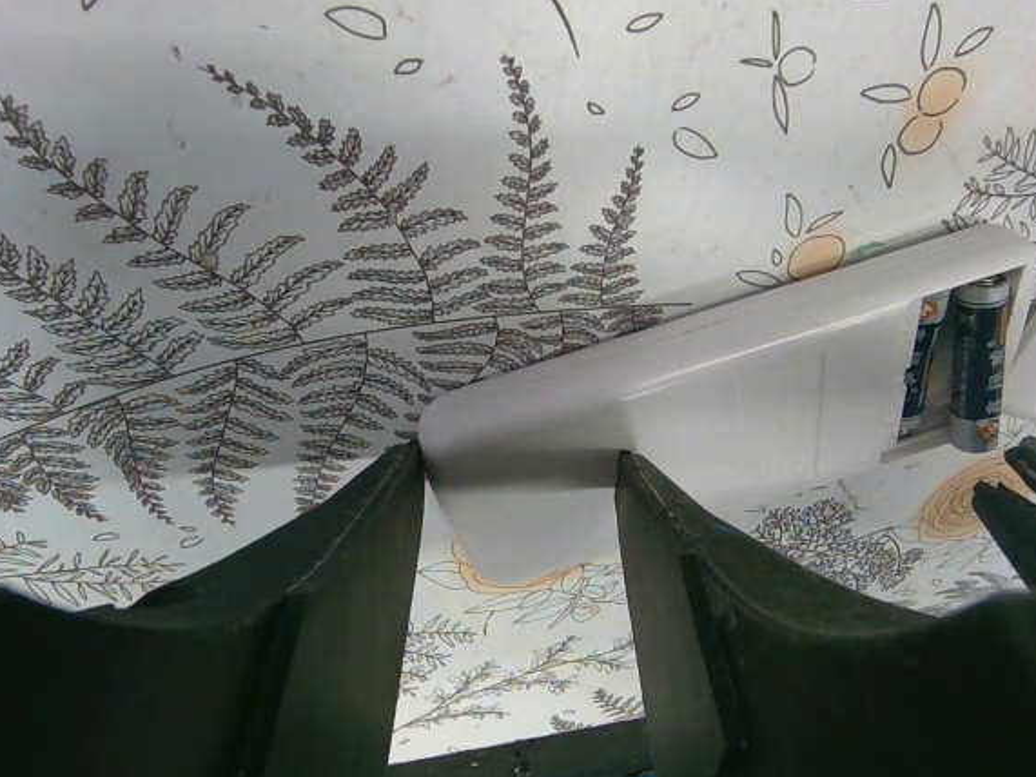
The real-world width of the battery located at (982,302) is close to 11 millimeters.
